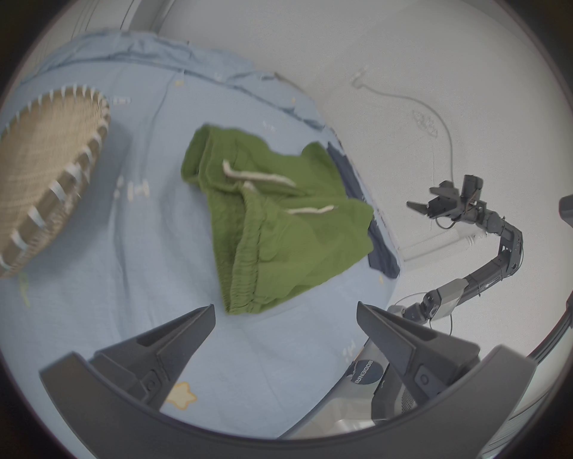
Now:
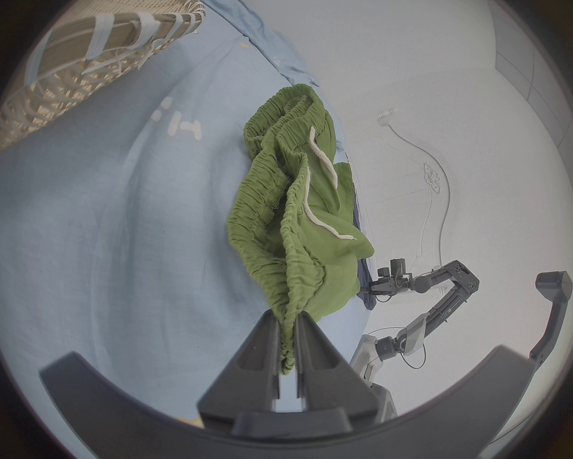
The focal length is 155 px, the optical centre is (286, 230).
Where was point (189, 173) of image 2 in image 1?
[148, 219]
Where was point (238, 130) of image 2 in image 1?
[180, 169]
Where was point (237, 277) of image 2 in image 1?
[196, 278]
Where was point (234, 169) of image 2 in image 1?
[181, 202]
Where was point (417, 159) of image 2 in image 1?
[404, 108]
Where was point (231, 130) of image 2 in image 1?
[173, 173]
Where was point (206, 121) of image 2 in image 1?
[151, 177]
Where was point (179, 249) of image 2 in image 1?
[151, 267]
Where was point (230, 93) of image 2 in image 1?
[168, 141]
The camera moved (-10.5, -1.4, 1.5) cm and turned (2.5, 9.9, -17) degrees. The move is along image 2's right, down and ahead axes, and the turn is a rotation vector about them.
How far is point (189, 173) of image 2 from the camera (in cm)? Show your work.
In image 1: (148, 219)
Lens distortion: too large to triangulate
Depth by eye ≈ 10.5 cm
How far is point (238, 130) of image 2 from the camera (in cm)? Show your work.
In image 1: (180, 169)
Lens distortion: too large to triangulate
Depth by eye ≈ 16.3 cm
